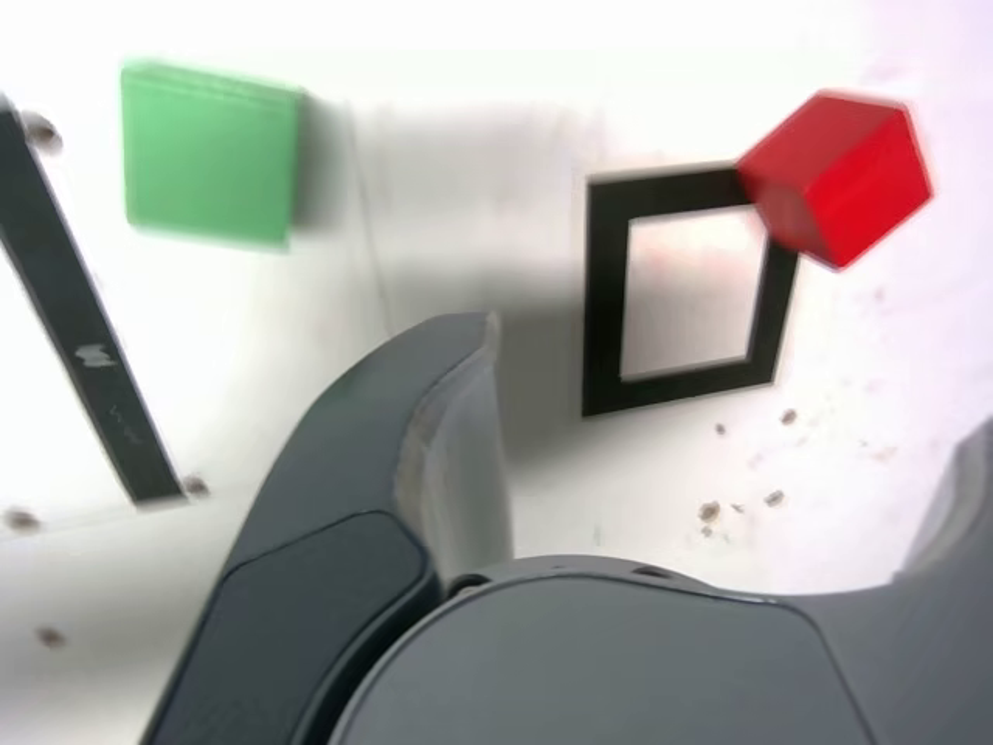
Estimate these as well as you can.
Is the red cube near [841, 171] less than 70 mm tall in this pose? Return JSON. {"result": true}
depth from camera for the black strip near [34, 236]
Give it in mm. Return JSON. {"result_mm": 184}
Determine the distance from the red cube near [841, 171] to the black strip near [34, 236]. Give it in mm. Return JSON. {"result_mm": 255}
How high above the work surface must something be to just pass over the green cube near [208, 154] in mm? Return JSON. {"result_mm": 39}
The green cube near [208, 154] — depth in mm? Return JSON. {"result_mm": 149}
